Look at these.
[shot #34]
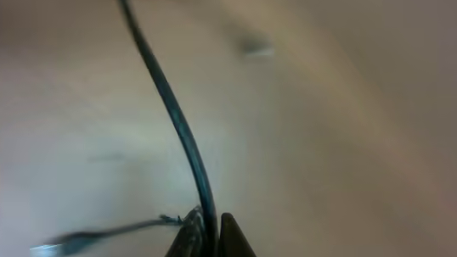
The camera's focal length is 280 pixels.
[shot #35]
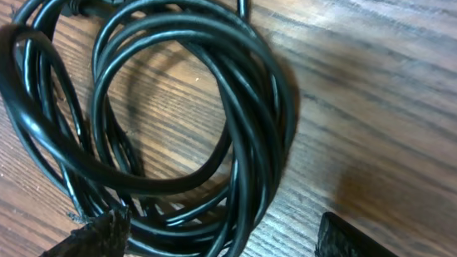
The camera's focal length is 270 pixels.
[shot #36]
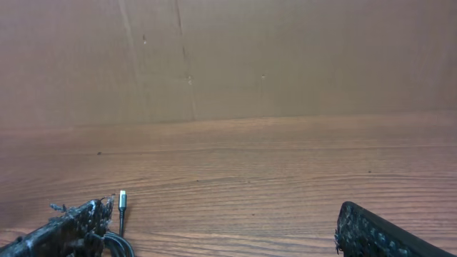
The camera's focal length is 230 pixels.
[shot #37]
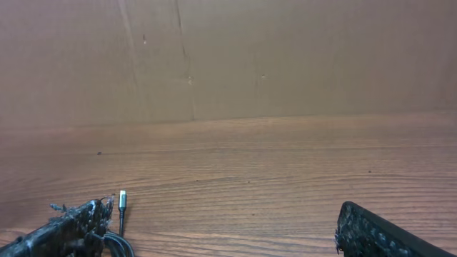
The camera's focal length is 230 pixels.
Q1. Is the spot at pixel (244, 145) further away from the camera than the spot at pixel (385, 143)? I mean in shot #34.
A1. no

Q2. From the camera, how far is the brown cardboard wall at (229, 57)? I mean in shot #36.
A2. about 577 mm

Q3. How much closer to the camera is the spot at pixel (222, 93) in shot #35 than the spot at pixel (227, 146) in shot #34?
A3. 183 mm

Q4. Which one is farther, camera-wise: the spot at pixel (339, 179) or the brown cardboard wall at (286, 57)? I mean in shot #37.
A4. the brown cardboard wall at (286, 57)

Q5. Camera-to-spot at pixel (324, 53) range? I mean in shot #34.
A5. about 333 mm

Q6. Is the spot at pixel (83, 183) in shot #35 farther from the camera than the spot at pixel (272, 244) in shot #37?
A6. no

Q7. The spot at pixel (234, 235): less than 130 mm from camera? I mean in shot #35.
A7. yes

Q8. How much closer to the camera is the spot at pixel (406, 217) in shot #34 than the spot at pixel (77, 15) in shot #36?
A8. 240 mm

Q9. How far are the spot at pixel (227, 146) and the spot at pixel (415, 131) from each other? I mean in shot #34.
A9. about 250 mm

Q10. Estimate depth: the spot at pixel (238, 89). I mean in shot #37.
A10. about 609 mm

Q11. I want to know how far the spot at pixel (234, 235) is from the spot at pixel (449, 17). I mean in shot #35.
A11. about 106 mm

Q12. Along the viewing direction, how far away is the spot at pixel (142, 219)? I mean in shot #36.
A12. about 341 mm

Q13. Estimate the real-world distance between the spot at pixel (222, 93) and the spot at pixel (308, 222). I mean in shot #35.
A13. about 66 mm

